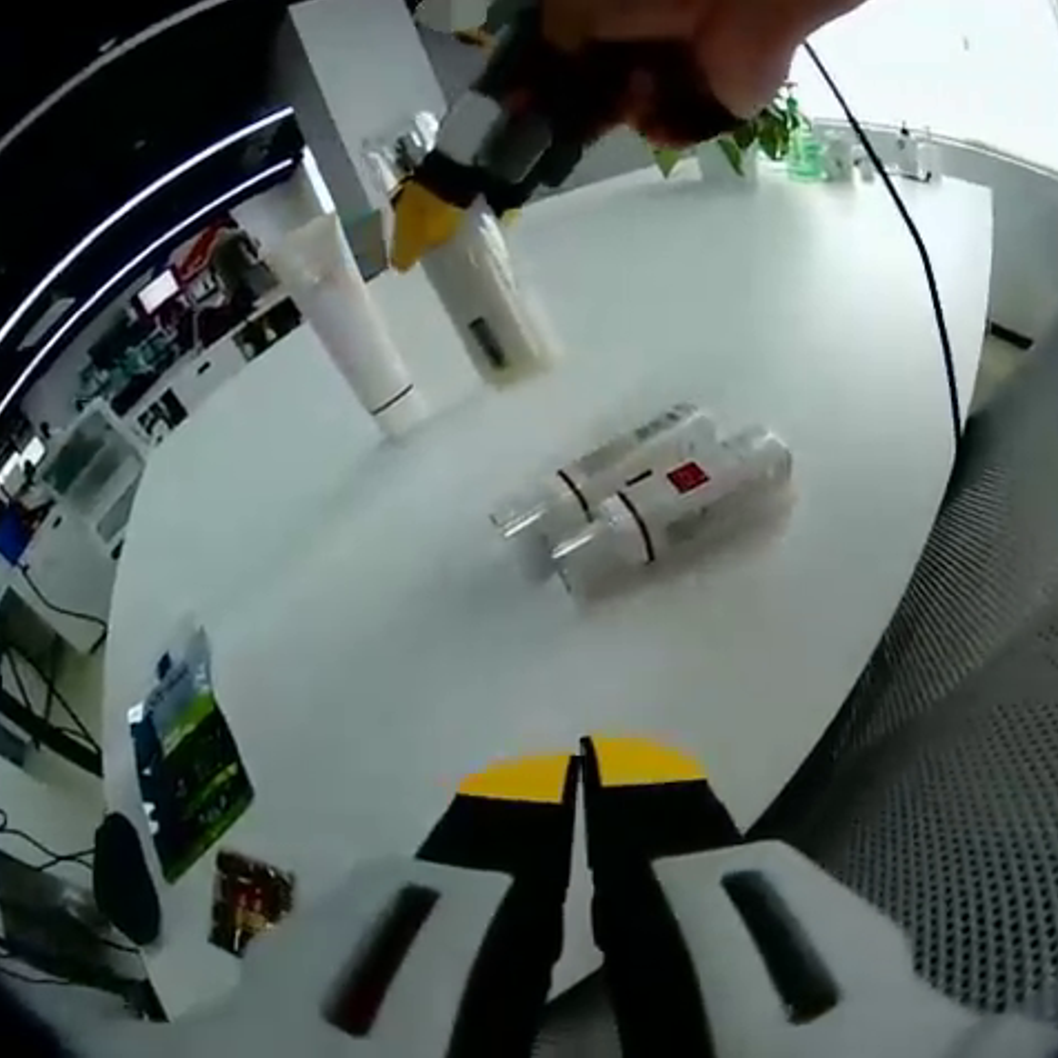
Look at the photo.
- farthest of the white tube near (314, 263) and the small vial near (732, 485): white tube
